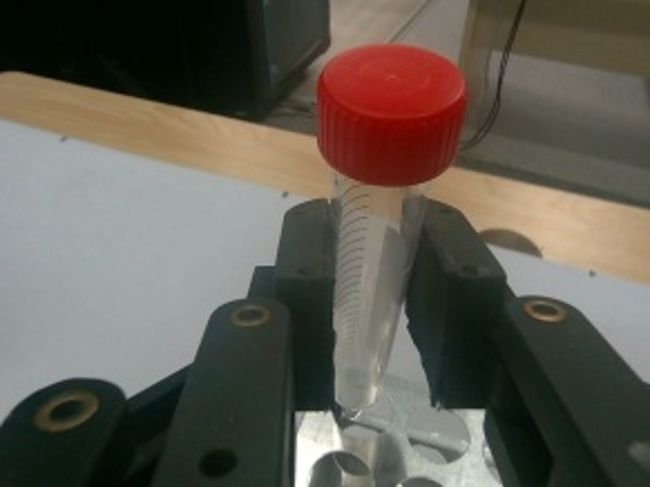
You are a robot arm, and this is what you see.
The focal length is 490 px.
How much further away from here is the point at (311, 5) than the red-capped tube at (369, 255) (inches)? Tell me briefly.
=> It's 65.4 in deeper.
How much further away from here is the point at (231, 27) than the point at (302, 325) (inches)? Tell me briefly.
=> It's 49.9 in deeper.
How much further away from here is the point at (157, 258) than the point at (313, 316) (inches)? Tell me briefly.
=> It's 8.8 in deeper.
